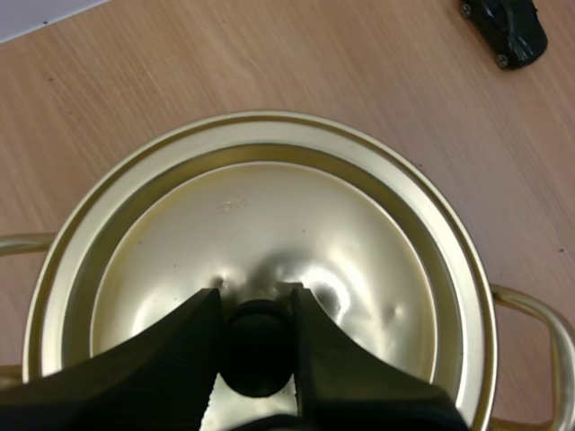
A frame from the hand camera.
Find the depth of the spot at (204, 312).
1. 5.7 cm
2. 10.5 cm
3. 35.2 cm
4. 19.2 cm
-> 2. 10.5 cm
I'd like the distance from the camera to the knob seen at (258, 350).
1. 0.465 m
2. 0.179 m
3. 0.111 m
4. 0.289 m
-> 3. 0.111 m
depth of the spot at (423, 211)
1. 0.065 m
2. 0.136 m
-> 2. 0.136 m
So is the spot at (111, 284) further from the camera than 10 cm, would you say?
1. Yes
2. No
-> 1. Yes
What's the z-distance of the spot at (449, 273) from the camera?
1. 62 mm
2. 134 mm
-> 2. 134 mm
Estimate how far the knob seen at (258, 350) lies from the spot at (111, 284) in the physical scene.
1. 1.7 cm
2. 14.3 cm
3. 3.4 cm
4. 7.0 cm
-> 4. 7.0 cm
